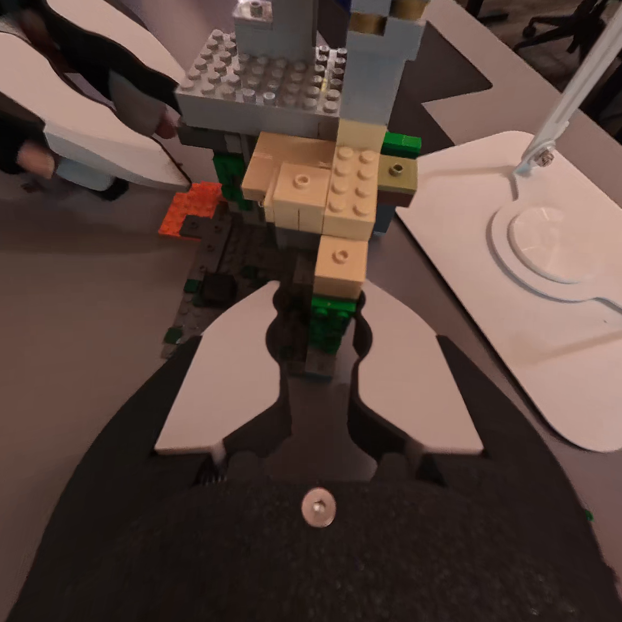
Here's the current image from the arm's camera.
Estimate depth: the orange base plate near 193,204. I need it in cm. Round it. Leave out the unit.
21
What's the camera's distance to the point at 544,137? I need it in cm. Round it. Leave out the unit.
20
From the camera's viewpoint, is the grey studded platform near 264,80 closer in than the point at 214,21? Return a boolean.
true
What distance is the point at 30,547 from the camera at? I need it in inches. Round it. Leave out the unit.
5
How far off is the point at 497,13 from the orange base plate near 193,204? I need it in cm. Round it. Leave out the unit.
271
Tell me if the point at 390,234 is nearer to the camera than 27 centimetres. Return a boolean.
true
